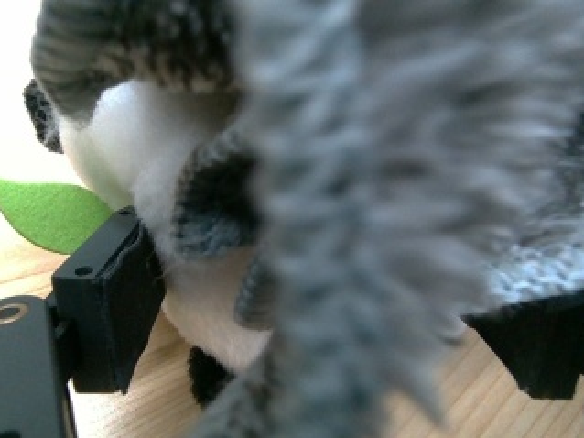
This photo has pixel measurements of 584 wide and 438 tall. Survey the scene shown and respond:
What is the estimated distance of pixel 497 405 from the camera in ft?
0.529

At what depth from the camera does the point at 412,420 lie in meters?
0.147

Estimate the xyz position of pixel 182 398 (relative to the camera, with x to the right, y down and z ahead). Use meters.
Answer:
(-0.036, 0.059, 0.128)

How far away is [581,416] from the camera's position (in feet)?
0.557

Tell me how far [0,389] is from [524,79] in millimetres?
79

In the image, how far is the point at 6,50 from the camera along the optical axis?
0.704ft

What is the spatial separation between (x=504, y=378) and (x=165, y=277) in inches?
5.91

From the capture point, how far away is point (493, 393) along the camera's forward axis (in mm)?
165

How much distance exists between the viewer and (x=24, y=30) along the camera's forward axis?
231 millimetres

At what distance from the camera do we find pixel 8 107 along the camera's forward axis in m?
0.187

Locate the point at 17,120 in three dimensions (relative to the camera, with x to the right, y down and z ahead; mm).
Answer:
(-134, -48, 184)

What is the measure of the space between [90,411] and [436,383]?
12.6 cm

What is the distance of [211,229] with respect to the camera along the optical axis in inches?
2.97

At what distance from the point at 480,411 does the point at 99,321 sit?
0.150 meters

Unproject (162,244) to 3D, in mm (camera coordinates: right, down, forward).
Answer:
(-30, 6, 90)

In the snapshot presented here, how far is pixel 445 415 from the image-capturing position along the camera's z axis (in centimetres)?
15.3
